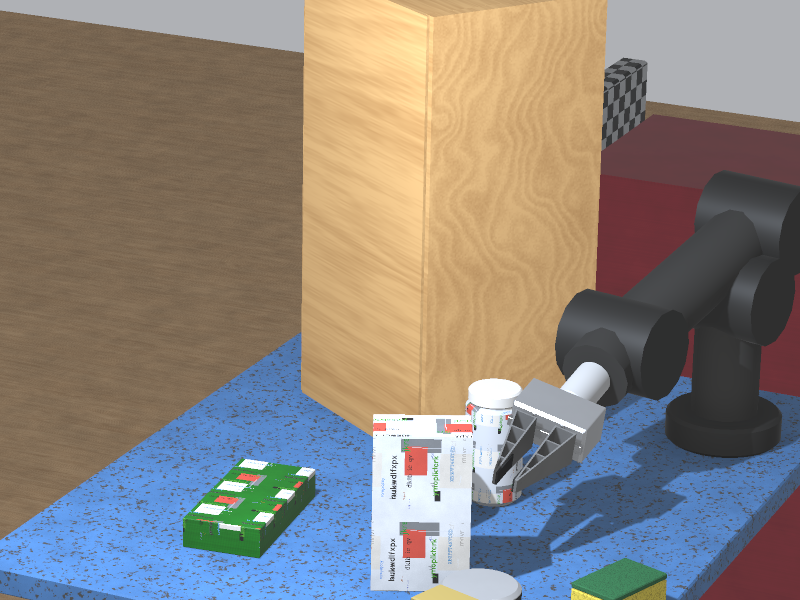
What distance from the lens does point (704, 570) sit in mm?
3334

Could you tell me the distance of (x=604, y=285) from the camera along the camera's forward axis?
471.4 cm

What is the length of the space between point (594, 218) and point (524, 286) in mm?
115

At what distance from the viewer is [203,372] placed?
6.176 m

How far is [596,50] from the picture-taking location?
3539 mm

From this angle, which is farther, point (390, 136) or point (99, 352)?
point (99, 352)

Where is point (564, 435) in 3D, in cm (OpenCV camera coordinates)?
(17.5, 14.4, 334.8)

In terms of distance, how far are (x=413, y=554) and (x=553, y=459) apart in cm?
19.1

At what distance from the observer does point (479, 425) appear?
3.447 meters

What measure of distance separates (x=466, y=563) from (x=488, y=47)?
1.925ft

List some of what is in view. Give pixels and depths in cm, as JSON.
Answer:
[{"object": "box", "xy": [249, 508], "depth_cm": 337.8}]

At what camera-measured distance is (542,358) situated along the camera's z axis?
3.630 meters

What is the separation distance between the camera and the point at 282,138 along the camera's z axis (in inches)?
302.57

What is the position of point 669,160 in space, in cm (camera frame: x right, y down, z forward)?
(40.6, -21.0, 473.6)

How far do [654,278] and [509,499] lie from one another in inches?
11.79

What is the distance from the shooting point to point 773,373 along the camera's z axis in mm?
4640

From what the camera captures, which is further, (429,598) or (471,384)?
(471,384)

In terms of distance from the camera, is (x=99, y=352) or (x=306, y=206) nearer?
(x=306, y=206)
